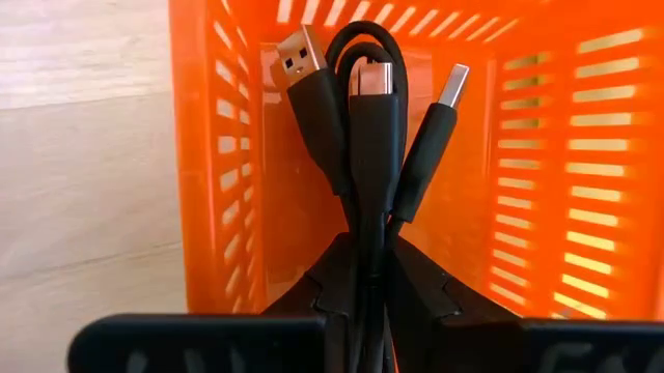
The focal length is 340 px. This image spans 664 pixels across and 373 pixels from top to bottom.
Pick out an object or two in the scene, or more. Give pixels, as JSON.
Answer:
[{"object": "bundled black USB cable", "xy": [363, 155]}, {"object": "orange basket", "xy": [540, 155]}]

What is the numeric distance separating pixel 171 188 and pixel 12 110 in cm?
4.6

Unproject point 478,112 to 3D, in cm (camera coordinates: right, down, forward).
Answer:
(5.9, -3.2, 13.7)

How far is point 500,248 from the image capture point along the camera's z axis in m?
0.14

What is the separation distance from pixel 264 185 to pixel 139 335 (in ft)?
0.26

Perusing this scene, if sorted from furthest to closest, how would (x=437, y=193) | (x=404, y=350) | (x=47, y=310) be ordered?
1. (x=437, y=193)
2. (x=47, y=310)
3. (x=404, y=350)

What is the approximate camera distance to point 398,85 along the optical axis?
9.0cm

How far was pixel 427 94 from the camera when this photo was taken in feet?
0.42

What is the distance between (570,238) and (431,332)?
0.09 meters

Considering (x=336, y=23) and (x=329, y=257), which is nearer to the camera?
(x=329, y=257)

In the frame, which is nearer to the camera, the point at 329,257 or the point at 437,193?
the point at 329,257

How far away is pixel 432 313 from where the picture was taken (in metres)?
0.06

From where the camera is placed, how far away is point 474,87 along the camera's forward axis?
13.4cm

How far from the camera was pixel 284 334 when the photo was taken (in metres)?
0.04

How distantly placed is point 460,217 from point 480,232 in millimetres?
12

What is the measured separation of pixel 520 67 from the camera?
125 millimetres

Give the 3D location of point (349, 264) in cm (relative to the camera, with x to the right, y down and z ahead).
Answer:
(0.3, 1.8, 8.2)

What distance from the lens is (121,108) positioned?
99 millimetres
